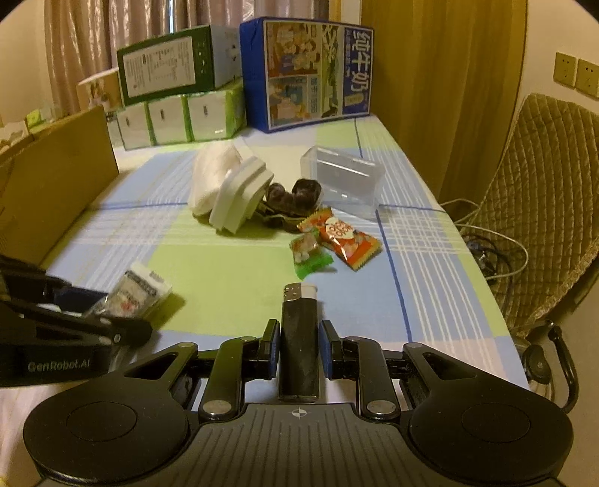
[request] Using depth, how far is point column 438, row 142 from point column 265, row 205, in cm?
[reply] around 66.8 cm
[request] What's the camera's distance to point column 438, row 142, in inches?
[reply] around 27.0 in
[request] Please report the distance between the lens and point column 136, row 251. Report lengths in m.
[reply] around 0.253 m
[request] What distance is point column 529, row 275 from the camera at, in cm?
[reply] around 50.8 cm
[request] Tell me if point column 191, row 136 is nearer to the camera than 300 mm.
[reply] nope
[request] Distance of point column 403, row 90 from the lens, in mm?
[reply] around 589 mm
